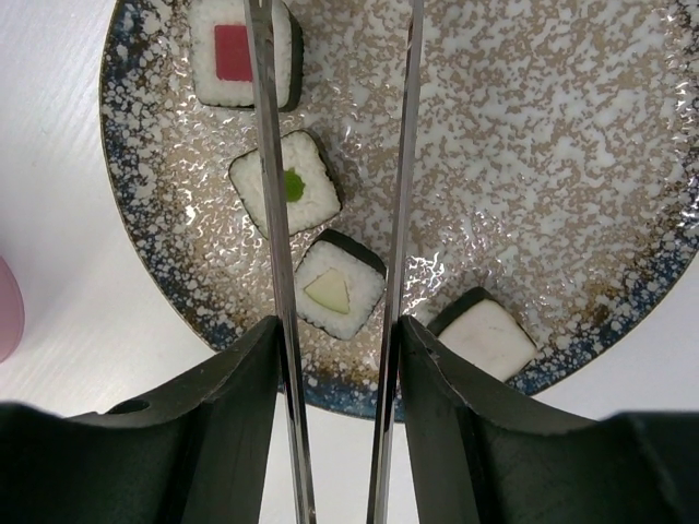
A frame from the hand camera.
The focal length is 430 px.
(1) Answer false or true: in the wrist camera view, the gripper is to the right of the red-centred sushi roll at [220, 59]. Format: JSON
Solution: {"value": "true"}
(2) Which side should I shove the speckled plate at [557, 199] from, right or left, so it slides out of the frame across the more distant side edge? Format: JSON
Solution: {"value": "right"}
